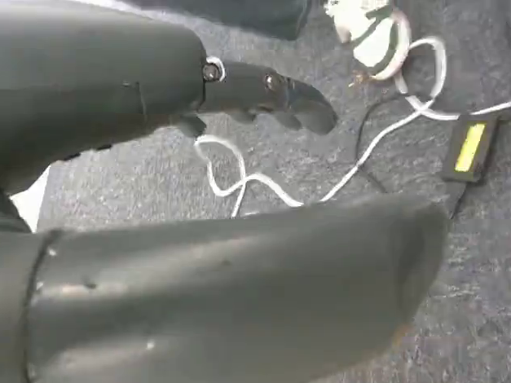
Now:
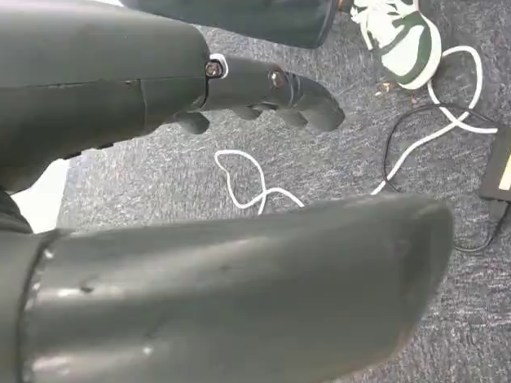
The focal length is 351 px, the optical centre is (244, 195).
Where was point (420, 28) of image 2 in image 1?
[390, 21]
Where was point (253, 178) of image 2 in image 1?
[234, 166]
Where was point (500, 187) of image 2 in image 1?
[460, 169]
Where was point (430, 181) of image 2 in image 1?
[398, 165]
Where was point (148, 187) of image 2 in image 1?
[131, 179]
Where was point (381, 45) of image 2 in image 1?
[353, 37]
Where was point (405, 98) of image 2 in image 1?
[376, 88]
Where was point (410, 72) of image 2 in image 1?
[380, 64]
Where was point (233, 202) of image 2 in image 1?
[214, 191]
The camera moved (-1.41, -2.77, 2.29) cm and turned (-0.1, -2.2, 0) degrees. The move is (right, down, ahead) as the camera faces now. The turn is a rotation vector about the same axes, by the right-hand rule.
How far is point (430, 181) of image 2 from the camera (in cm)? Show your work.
In image 1: (398, 165)
Lens distortion: small
Corrected for the turn = (398, 165) rotated by (0.1, 2.2, 0) degrees = (414, 164)
Parallax in y = 164 - 181 = -17 px
Pixels from centre = 164 - 195 = -31 px
Depth = (focal length · move down - pixels from centre · move ahead) / parallax = (351 · (-2.77) - (-31) · 2.29) / (-17) = (-972.27 - (-70.99)) / (-17) = -901.28 / (-17) = 53.0 cm
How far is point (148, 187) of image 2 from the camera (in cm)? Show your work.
In image 1: (131, 179)
Lens distortion: small
Corrected for the turn = (131, 179) rotated by (0.1, 2.2, 0) degrees = (146, 179)
Parallax in y = 179 - 187 = -8 px, too small to triangulate
Depth by eye ≈ 104.5 cm
